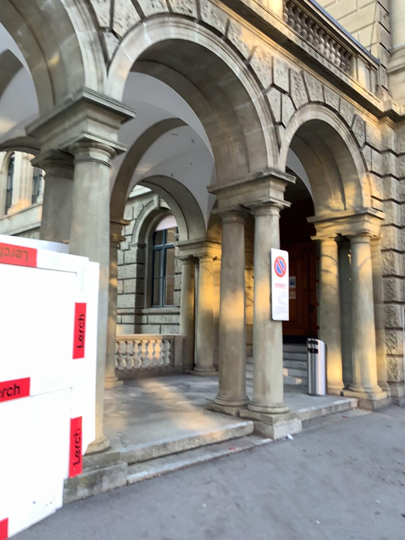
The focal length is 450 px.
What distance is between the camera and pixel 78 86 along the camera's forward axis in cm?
456

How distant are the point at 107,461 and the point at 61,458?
0.53 metres

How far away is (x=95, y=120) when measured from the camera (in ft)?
14.8

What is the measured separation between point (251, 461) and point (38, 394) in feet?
8.13

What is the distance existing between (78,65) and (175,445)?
13.5 feet

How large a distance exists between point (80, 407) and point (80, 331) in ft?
2.24

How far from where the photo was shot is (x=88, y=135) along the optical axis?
4.45m

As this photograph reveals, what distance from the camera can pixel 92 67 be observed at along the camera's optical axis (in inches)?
179

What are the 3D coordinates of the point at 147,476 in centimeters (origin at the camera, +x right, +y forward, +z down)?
(-52, 432, 205)

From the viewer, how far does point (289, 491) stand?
4.05 meters

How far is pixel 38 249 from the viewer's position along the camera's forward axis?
3.69 meters

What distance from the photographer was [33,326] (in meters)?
3.53

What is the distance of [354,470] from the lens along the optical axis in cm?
457

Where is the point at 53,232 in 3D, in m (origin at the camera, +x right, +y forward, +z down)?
(-1.59, 4.79, -0.34)

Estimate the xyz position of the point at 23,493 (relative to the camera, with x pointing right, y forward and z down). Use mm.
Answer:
(-1358, 3416, 1747)

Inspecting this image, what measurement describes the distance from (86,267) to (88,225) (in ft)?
1.58

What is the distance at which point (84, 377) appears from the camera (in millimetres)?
4066
